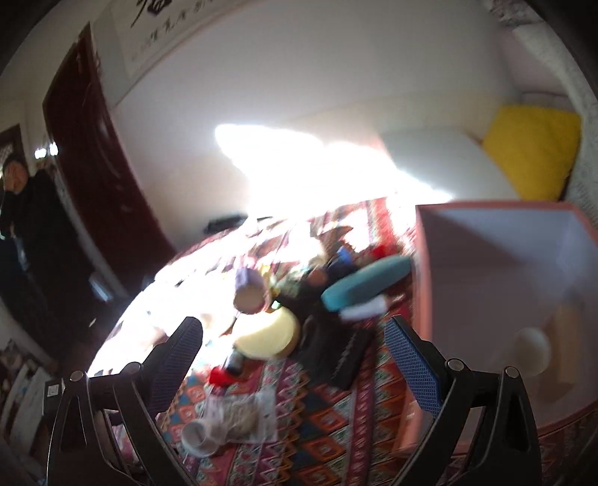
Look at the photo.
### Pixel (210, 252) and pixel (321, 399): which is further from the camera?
pixel (210, 252)

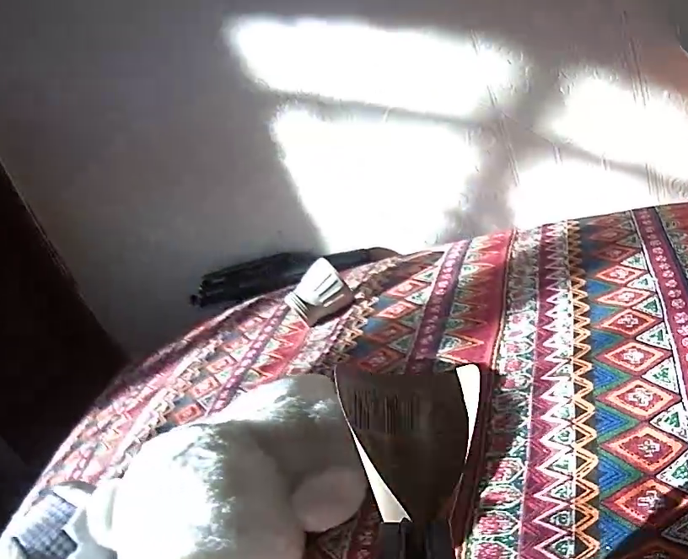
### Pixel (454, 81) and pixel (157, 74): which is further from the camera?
pixel (157, 74)

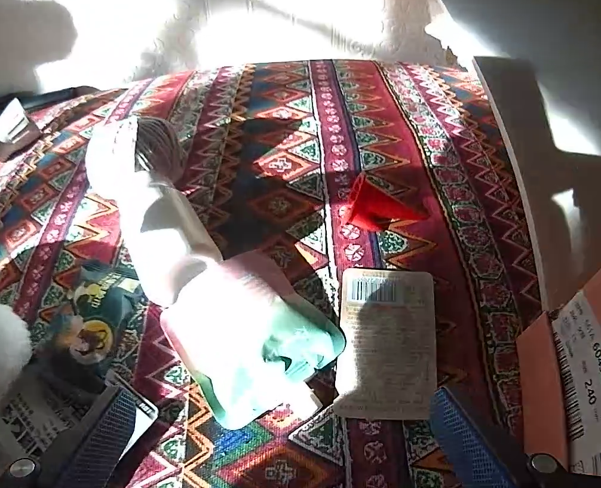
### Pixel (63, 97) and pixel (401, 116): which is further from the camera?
pixel (63, 97)

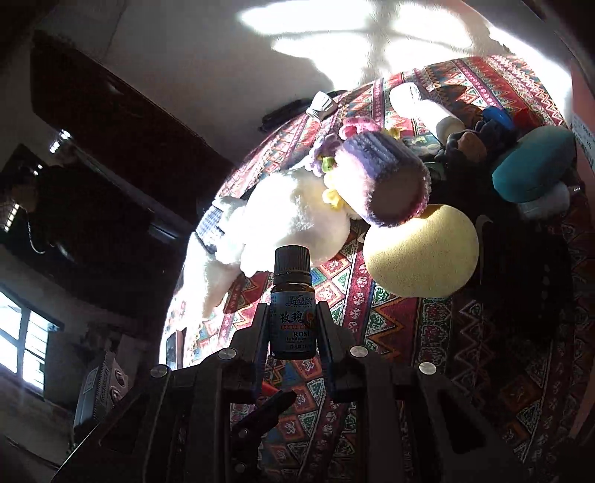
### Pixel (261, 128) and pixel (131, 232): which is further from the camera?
pixel (131, 232)

